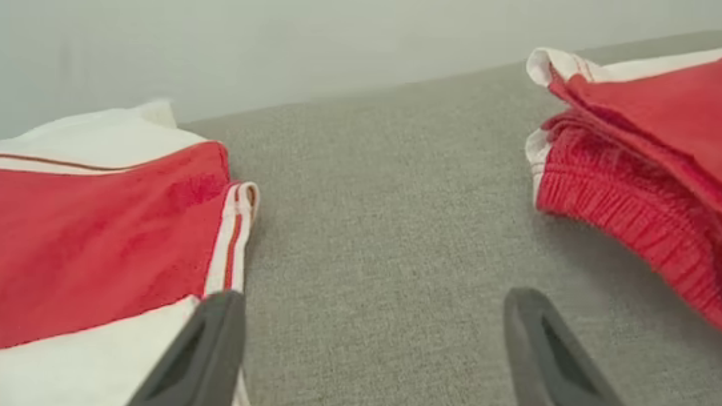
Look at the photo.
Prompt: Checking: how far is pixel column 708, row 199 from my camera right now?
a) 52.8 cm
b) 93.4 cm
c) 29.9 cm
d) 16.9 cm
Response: d

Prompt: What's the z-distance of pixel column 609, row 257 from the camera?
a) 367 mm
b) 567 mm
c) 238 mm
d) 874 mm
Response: c

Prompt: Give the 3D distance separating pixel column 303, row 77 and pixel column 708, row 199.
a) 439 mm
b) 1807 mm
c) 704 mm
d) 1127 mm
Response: a

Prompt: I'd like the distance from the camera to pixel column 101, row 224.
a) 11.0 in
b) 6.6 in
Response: a

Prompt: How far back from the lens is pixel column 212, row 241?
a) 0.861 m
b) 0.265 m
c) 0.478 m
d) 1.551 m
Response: b

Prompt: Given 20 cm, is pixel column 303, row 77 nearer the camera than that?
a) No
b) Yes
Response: a

